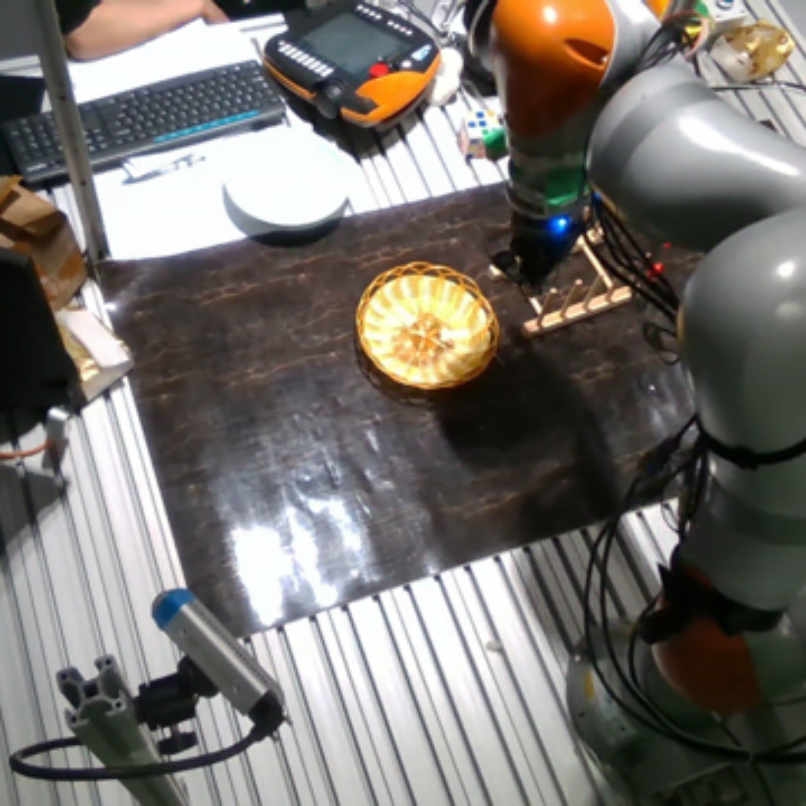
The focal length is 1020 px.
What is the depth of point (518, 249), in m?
1.247
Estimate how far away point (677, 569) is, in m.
0.967
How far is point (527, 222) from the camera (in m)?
1.208
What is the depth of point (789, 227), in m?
0.773
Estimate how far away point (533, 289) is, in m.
1.332
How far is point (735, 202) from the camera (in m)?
0.848
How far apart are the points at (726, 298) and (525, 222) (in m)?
0.486
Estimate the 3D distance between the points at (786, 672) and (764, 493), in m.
0.207
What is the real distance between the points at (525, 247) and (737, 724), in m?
0.591
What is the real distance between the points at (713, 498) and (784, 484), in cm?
8.6
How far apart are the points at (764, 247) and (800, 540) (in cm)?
26.9
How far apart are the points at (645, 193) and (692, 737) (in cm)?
63.5
